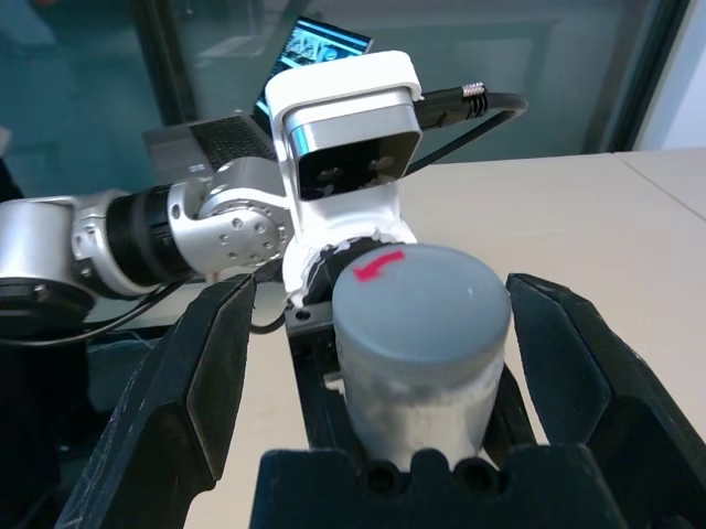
Tell me the distance from the viewpoint to the point at (273, 385). Answer in cm.

35.3

The point at (299, 356) from the silver-grey bottle at (423, 408), distance? Answer in cm.

6.1

Looking at this photo, what's the depth of the silver-grey bottle at (423, 408)? Answer in cm.

11.1

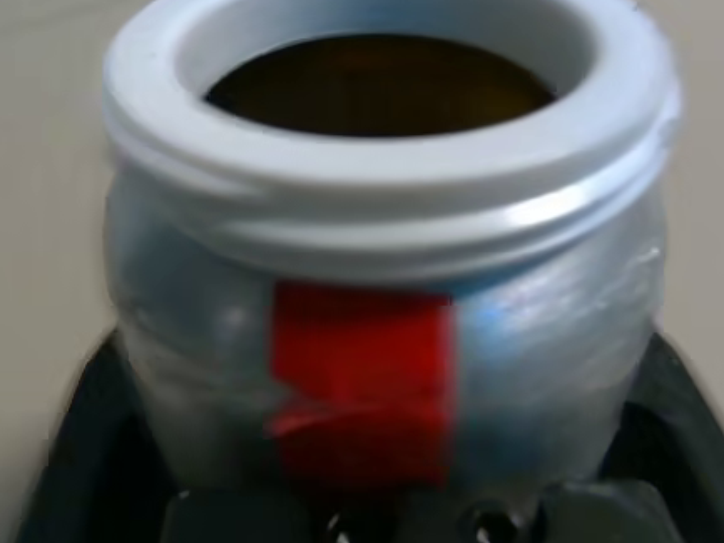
Tell me the distance from the viewpoint to the point at (358, 386). Answer in cm.

6.3

The point at (629, 527) from the point at (719, 520), distance? Answer in cm.

1.6

Looking at this photo, what's the depth of the point at (629, 527)? Answer in cm.

6.3

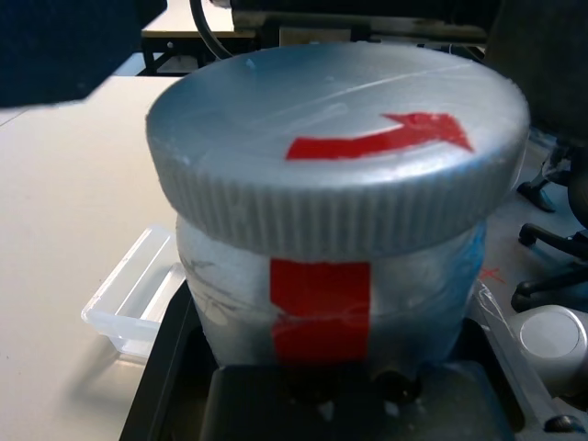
Tell me the distance from the viewpoint to the point at (259, 290). Answer in cm.

6.1

The bottle at (322, 307) from the point at (259, 290), distance? Answer in cm.

1.1

Looking at this photo, what's the depth of the point at (315, 326)? Answer in cm.

6.1

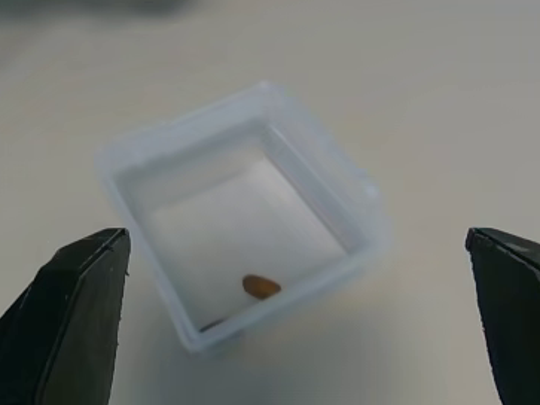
Tell me the distance from the viewpoint to the tiny brownish-gold pill at (261, 286). Answer in cm.

27.3

The tiny brownish-gold pill at (261, 286) from the point at (277, 164), distance? Answer in cm.

8.3

Looking at this photo, what's the depth of the point at (277, 164)? Answer in cm.

33.0

